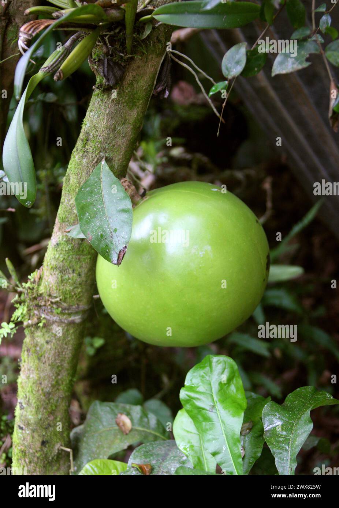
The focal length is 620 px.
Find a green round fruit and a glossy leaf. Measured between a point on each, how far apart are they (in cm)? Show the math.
Green round fruit: at (186, 267), depth ≈ 64.6 cm
Glossy leaf: at (217, 408), depth ≈ 70.1 cm
Gap across the image ≈ 16.4 cm
Depth gap = 70.1 - 64.6 = 5.5 cm
Straight-line distance = sqrt(gap across the image^2 + depth gap^2) = sqrt(16.4^2 + 5.5^2) = 17.3 cm
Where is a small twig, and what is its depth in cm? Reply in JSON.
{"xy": [199, 84], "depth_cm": 70.8}
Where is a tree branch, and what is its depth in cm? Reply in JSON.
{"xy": [77, 269], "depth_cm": 72.3}
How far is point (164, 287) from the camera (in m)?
0.651
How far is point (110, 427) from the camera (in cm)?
82.3
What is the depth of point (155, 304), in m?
0.661
